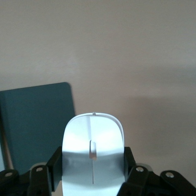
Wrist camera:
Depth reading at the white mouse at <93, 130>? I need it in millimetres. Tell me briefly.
132 millimetres, roughly.
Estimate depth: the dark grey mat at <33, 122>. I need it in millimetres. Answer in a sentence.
The camera is 325 millimetres from the dark grey mat at <33, 122>.
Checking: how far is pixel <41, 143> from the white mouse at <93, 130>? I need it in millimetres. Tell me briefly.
237 millimetres
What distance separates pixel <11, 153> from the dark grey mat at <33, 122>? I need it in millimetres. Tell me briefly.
About 93 millimetres apart.
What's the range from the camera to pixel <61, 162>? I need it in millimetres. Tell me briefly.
143 millimetres, roughly.
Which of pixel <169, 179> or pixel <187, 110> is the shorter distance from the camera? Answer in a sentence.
Pixel <169, 179> is nearer.
